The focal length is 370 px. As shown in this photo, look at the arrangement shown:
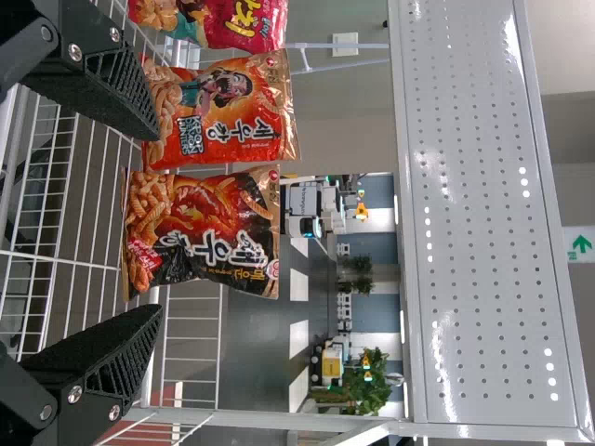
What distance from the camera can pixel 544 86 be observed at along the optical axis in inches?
59.44

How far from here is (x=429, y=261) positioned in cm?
46.3

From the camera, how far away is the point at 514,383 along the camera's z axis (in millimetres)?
422

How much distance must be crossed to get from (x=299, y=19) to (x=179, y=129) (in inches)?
61.87

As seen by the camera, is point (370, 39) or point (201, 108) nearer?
point (201, 108)

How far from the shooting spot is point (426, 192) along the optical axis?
48.3 cm

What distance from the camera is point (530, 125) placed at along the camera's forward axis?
487 mm

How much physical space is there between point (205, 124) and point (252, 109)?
66 mm

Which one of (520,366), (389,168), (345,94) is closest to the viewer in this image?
(520,366)

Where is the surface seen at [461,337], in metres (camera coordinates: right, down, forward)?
(0.192, 0.141, 0.439)

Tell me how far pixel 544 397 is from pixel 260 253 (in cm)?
36.8

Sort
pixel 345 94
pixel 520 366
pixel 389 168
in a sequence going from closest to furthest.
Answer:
pixel 520 366 < pixel 345 94 < pixel 389 168

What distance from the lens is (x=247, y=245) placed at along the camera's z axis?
0.45 meters

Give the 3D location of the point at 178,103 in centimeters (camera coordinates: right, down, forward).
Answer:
(-16.6, -15.8, 48.9)

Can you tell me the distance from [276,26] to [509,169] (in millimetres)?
392

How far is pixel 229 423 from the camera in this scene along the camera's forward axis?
1.476 feet

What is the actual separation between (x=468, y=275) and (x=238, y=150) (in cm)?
34.1

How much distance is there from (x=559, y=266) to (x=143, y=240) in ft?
1.66

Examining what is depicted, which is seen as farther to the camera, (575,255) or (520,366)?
(575,255)

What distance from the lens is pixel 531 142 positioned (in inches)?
18.95

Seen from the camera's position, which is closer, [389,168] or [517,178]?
[517,178]

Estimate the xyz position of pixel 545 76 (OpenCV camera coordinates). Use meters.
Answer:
(1.019, -0.606, 1.518)

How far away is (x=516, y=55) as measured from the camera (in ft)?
1.68
